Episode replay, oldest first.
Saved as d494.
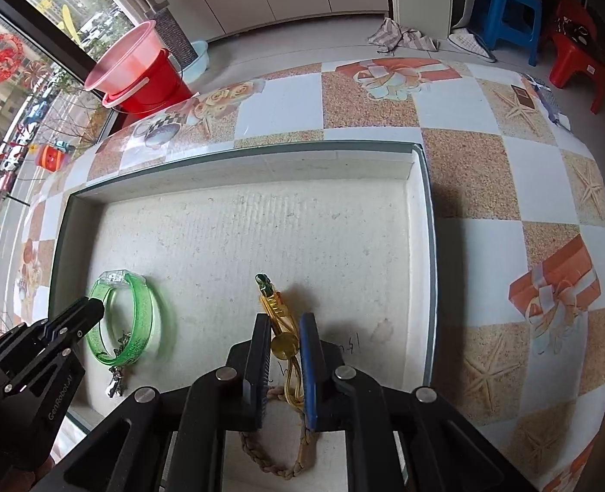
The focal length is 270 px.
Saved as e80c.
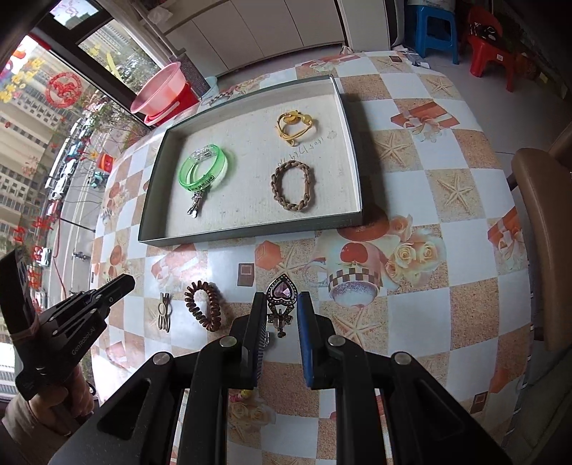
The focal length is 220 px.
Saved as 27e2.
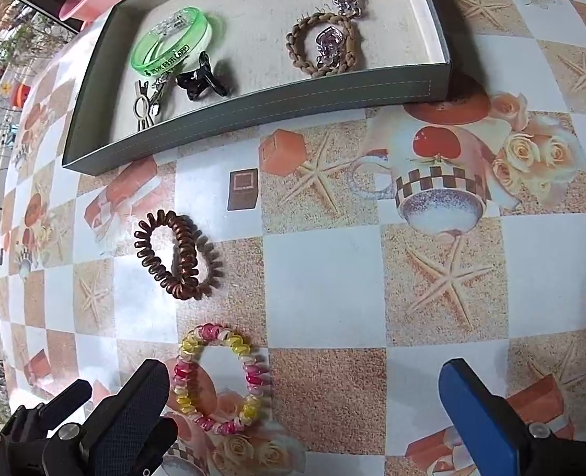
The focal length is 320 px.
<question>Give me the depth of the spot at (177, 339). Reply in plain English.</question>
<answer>Roughly 7.8 inches.</answer>
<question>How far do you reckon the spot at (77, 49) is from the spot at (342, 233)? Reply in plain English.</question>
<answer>Somewhere around 18.0 inches.</answer>
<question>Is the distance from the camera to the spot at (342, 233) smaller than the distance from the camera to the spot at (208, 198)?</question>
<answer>Yes</answer>
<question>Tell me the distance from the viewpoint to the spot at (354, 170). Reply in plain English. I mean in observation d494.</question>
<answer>Looks like 5.8 inches.</answer>
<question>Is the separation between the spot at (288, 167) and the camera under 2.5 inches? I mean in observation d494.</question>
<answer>No</answer>
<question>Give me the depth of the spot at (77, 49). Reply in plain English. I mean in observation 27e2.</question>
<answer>The spot at (77, 49) sits about 12.7 inches away.</answer>
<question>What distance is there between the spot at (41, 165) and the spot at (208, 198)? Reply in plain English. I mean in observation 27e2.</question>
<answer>11.5 inches or so.</answer>
